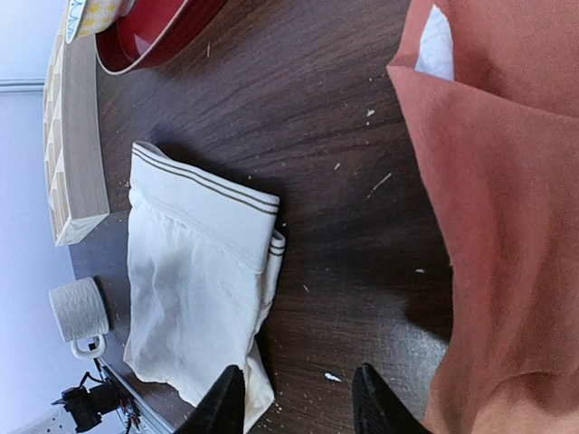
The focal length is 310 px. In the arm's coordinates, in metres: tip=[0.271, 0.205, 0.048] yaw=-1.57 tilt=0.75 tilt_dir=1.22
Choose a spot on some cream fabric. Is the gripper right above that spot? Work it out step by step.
Cream fabric: at (205, 248)
Spot straight below the gripper: (361, 330)
Offset right in the image ≈ -0.091 m
Offset up in the image ≈ 0.024 m
Image right, in the arm's axes = (cos(yaw), sin(yaw)) = (cos(-1.57), sin(-1.57)) = (0.001, -1.000)
Image up, in the arm's axes = (-sin(yaw), cos(yaw)) = (1.000, 0.001)
Move = offset right × image right + offset up × image up = -0.091 × (0.001, -1.000) + 0.024 × (1.000, 0.001) = (0.024, 0.091) m
New position = tip + move = (0.271, 0.205) + (0.024, 0.091) = (0.295, 0.296) m
Distance to move = √(0.024² + 0.091²) = 0.094 m
Lined up (within 0.02 m)? 0.094 ≥ 0.02, so no
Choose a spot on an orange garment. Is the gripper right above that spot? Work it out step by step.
Orange garment: at (495, 130)
Spot straight below the gripper: (361, 330)
Offset right in the image ≈ 0.048 m
Offset up in the image ≈ 0.079 m
Image right, in the arm's axes = (cos(yaw), sin(yaw)) = (cos(-1.57), sin(-1.57)) = (0.001, -1.000)
Image up, in the arm's axes = (-sin(yaw), cos(yaw)) = (1.000, 0.001)
Move = offset right × image right + offset up × image up = 0.048 × (0.001, -1.000) + 0.079 × (1.000, 0.001) = (0.079, -0.048) m
New position = tip + move = (0.271, 0.205) + (0.079, -0.048) = (0.350, 0.157) m
Distance to move = √(0.079² + (-0.048)²) = 0.092 m
Lined up (within 0.02 m)? 0.092 ≥ 0.02, so no
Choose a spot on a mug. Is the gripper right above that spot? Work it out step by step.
Mug: at (77, 303)
Spot straight below the gripper: (361, 330)
Offset right in the image ≈ -0.430 m
Offset up in the image ≈ -0.120 m (measured parallel to the ground, though from here the point appears above the landing spot)
Image right, in the arm's axes = (cos(yaw), sin(yaw)) = (cos(-1.57), sin(-1.57)) = (0.001, -1.000)
Image up, in the arm's axes = (-sin(yaw), cos(yaw)) = (1.000, 0.001)
Move = offset right × image right + offset up × image up = -0.430 × (0.001, -1.000) + (-0.120) × (1.000, 0.001) = (-0.120, 0.430) m
New position = tip + move = (0.271, 0.205) + (-0.120, 0.430) = (0.151, 0.635) m
Distance to move = √((-0.120)² + 0.430²) = 0.446 m
Lined up (within 0.02 m)? 0.446 ≥ 0.02, so no
